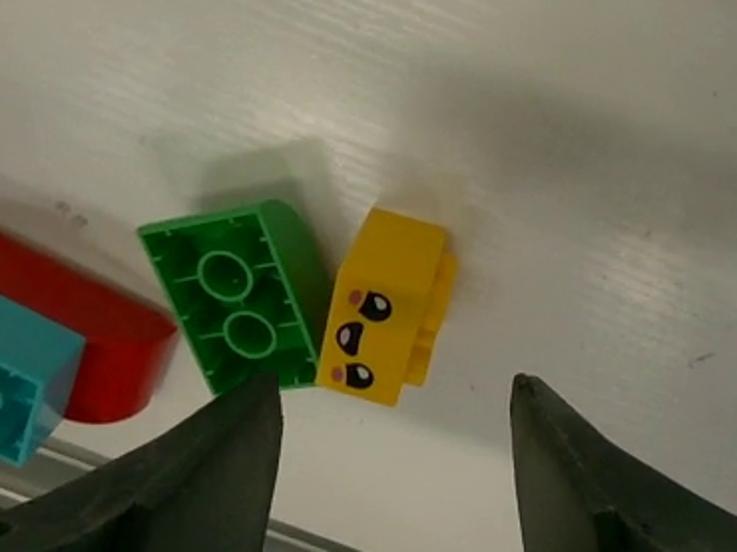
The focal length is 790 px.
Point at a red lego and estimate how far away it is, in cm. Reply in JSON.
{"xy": [130, 337], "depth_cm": 19.9}
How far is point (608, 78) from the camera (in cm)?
16.3
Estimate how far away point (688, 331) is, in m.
0.19
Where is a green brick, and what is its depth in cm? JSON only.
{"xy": [244, 277], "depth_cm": 18.2}
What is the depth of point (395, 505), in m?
0.23
